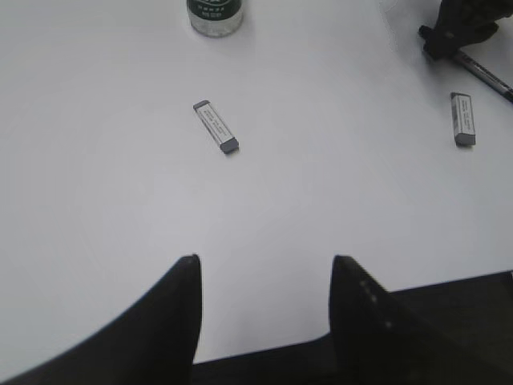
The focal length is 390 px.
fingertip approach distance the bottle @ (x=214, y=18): 33 centimeters.
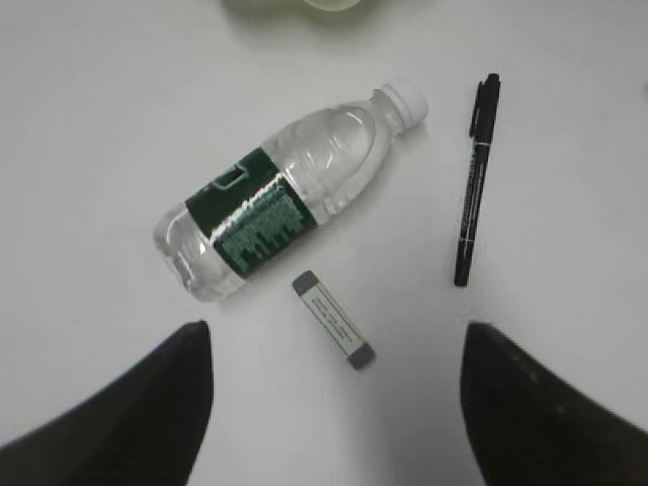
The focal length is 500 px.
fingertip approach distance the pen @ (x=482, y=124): 22 centimeters.
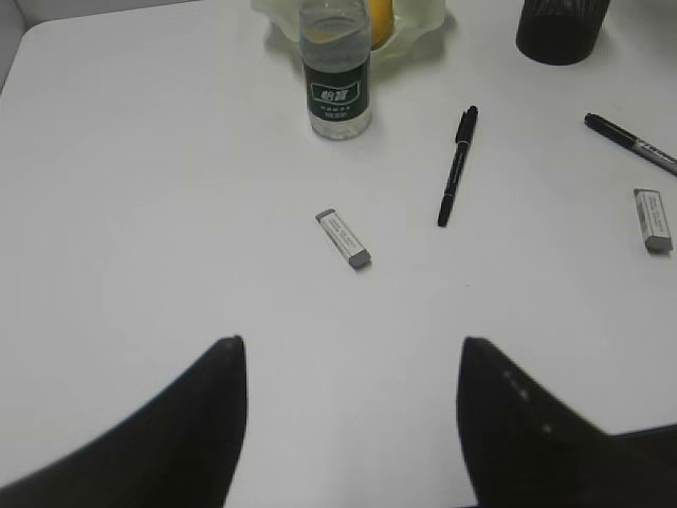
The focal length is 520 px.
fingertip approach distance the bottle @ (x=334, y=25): 33 centimeters.
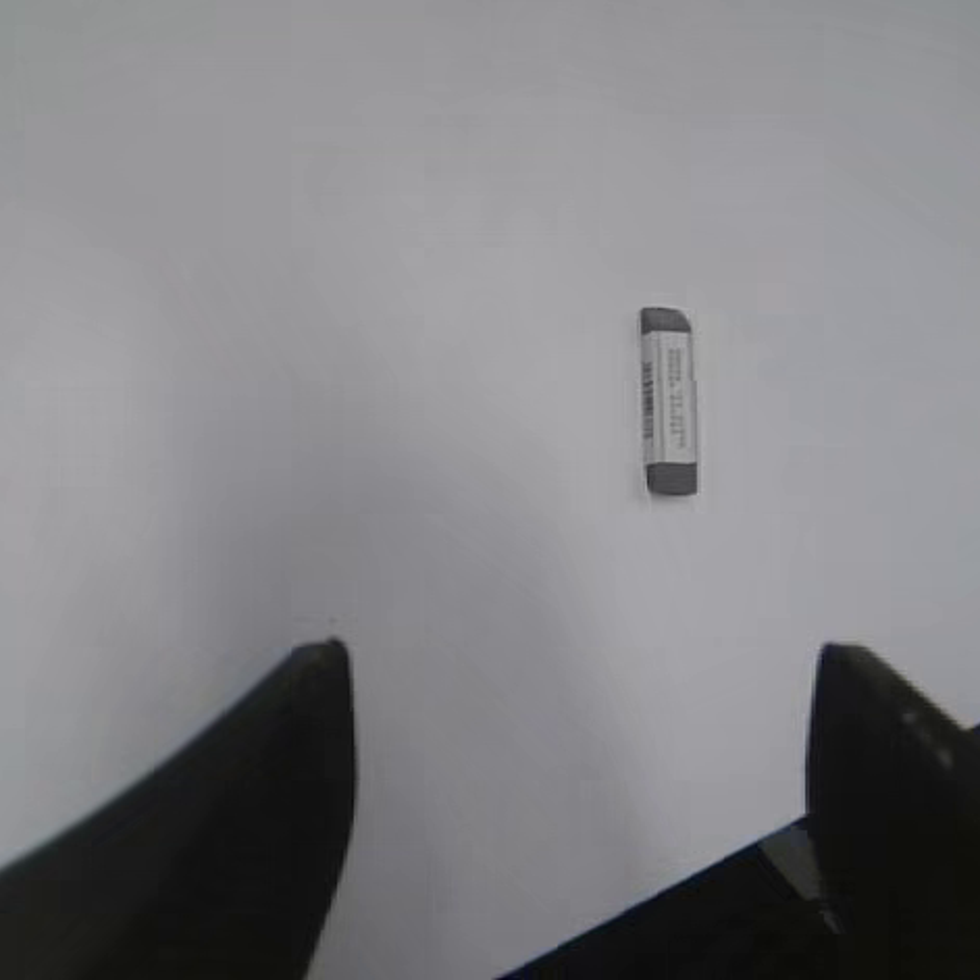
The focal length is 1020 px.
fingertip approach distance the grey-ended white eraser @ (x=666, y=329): 23 centimeters.
